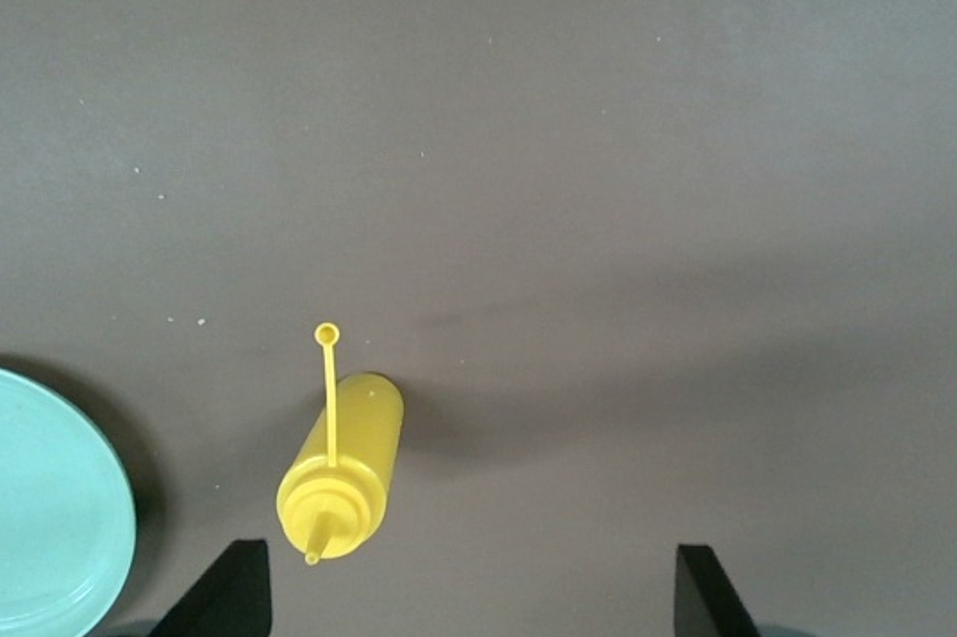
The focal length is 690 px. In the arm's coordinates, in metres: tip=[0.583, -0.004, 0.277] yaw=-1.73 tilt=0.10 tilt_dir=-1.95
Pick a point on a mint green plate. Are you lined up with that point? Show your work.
Mint green plate: at (43, 520)
Where the gripper would land: (461, 343)
Error right in the picture ≈ -0.259 m
Error up in the picture ≈ -0.103 m
Picture right, in the arm's axes = (cos(yaw), sin(yaw)) = (cos(-1.73), sin(-1.73)) = (-0.159, -0.987)
Picture up, in the arm's axes = (-sin(yaw), cos(yaw)) = (0.987, -0.159)
Move = error right × picture right + error up × picture up = -0.259 × (-0.159, -0.987) + (-0.103) × (0.987, -0.159) = (-0.060, 0.272) m
New position = tip + move = (0.583, -0.004) + (-0.060, 0.272) = (0.523, 0.268) m
Distance to move = √((-0.060)² + 0.272²) = 0.279 m
Lined up (within 0.02 m)? 0.279 ≥ 0.02, so no
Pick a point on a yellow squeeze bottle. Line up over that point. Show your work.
Yellow squeeze bottle: at (336, 484)
Where the gripper would land: (461, 343)
Error right in the picture ≈ -0.056 m
Error up in the picture ≈ -0.032 m
Picture right, in the arm's axes = (cos(yaw), sin(yaw)) = (cos(-1.73), sin(-1.73)) = (-0.159, -0.987)
Picture up, in the arm's axes = (-sin(yaw), cos(yaw)) = (0.987, -0.159)
Move = error right × picture right + error up × picture up = -0.056 × (-0.159, -0.987) + (-0.032) × (0.987, -0.159) = (-0.023, 0.060) m
New position = tip + move = (0.583, -0.004) + (-0.023, 0.060) = (0.560, 0.056) m
Distance to move = √((-0.023)² + 0.060²) = 0.064 m
Lined up already (within 0.02 m)? 0.064 ≥ 0.02, so no
